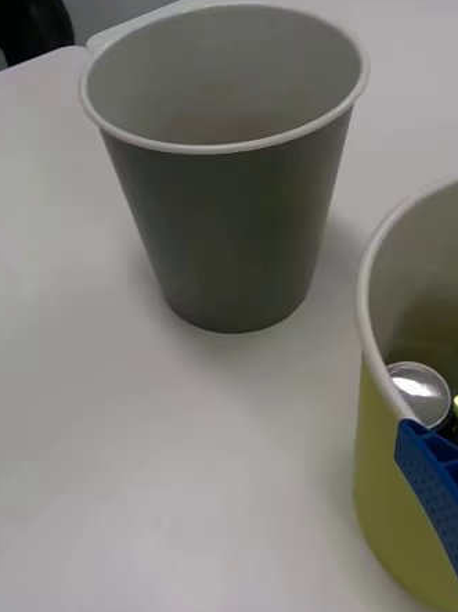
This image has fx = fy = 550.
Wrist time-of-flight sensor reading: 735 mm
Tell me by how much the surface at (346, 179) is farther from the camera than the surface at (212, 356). 5 inches
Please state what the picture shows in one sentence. The picture shows a gray bin and part of a yellow-green bin on a white surface, with a blue textured piece at the right edge.
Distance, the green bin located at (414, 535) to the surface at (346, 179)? 17 inches
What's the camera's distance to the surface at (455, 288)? 14 inches
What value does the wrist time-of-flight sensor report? 735 mm
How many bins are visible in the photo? There are two bins visible.
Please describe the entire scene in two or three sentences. A gray bin with a pale rim stands on a white surface. To its right, partly cut off by the edge of the photo, is a yellow-green bin holding some items, including a shiny silver round object. A blue textured piece is visible in front of the yellow-green bin at the right edge.
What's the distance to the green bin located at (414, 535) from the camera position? 12 inches
